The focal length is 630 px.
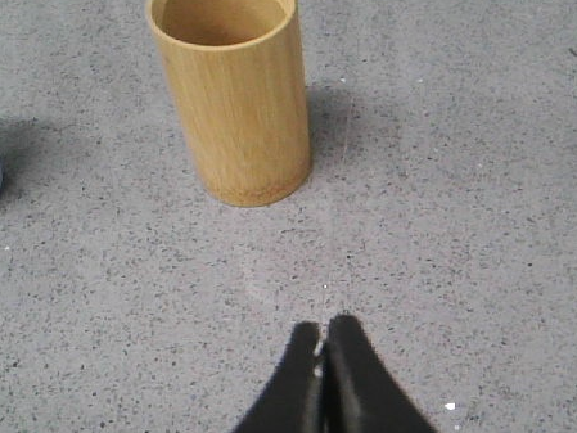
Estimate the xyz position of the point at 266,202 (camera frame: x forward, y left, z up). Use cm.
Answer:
(41.1, 1.4, 0.9)

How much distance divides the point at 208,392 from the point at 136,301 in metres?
0.074

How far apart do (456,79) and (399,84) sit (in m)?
0.045

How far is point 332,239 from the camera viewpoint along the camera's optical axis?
15.55 inches

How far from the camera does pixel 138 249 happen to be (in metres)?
0.401

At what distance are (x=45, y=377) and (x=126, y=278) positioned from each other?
0.226ft

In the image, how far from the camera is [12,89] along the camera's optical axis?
504 millimetres

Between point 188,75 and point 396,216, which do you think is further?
point 396,216

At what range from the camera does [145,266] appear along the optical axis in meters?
0.393

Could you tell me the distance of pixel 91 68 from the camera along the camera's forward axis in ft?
1.684

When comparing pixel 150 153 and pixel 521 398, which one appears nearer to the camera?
pixel 521 398

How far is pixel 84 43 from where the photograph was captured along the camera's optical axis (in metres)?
0.534

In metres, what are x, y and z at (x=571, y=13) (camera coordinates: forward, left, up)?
(0.513, -0.235, 0.169)

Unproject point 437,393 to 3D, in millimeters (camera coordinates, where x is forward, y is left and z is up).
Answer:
(331, -78, -92)

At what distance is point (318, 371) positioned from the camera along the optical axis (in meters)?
0.093

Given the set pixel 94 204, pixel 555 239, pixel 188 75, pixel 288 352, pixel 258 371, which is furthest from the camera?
pixel 94 204

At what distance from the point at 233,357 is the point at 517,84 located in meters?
0.292

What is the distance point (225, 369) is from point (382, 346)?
8.6 centimetres

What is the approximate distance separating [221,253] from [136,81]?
18.3 centimetres

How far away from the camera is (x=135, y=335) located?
366mm

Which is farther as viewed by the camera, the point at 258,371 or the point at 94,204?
the point at 94,204

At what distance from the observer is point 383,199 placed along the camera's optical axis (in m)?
0.411

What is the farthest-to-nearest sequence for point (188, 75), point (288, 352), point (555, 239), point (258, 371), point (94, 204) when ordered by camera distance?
1. point (94, 204)
2. point (555, 239)
3. point (258, 371)
4. point (188, 75)
5. point (288, 352)
